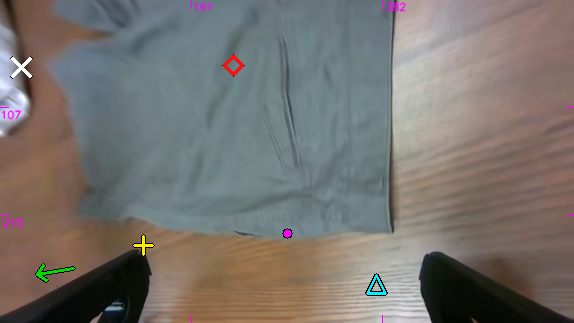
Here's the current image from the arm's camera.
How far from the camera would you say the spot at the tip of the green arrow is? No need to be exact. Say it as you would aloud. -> Six hundred thirty millimetres.
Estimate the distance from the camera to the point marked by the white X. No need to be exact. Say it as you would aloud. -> Five hundred thirty-four millimetres.
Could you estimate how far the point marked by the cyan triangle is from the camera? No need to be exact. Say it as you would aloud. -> Two hundred ninety-four millimetres.
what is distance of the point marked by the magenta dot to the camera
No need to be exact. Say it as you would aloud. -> Three hundred thirty-three millimetres.
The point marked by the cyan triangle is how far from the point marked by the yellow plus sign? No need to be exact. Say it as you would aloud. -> Three hundred fifty-two millimetres.
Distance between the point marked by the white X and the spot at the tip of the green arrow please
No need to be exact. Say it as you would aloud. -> Four hundred thirty-six millimetres.
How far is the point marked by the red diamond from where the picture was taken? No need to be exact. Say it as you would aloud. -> Three hundred thirty-seven millimetres.
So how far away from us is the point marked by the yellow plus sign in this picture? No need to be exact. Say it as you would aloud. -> Four hundred fifty-three millimetres.
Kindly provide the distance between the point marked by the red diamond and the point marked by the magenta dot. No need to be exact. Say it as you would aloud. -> Two hundred four millimetres.
